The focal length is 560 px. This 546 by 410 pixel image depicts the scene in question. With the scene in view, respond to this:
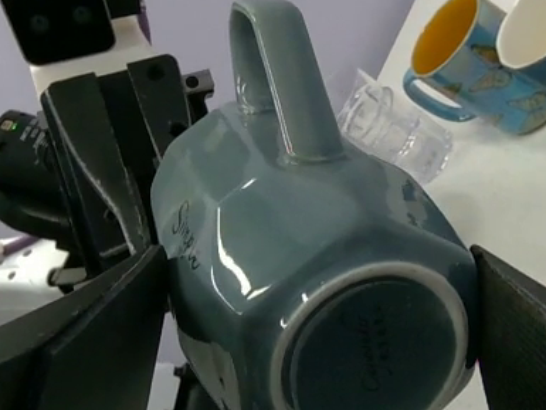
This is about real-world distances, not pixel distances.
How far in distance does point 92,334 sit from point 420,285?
0.06 meters

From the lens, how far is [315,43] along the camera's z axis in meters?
0.85

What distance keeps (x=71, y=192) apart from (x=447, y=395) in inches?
6.98

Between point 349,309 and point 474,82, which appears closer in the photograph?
point 349,309

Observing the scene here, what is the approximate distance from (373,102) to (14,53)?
1.612ft

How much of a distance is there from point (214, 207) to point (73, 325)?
0.156 feet

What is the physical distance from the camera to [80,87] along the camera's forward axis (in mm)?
241

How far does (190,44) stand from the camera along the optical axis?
0.81 m

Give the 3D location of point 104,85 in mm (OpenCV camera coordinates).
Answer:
(-74, -53, 251)

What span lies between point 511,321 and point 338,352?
3.3 centimetres

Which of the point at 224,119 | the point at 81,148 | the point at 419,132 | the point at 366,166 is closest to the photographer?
the point at 366,166

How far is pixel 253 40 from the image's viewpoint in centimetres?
15.1

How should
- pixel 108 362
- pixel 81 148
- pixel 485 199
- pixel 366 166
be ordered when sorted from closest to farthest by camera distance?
1. pixel 108 362
2. pixel 366 166
3. pixel 81 148
4. pixel 485 199

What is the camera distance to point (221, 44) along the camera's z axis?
817mm

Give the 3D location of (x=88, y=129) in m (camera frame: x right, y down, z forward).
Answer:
(-0.074, -0.031, 0.232)

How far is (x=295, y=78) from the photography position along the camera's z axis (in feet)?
0.44

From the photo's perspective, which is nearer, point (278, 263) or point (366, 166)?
point (278, 263)

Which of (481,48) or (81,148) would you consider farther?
(481,48)

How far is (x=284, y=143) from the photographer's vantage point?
0.14m

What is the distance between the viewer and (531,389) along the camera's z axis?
0.301 feet

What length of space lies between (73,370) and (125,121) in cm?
17.5

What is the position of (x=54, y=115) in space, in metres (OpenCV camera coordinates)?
(-0.090, -0.037, 0.237)

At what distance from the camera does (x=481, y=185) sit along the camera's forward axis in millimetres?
511
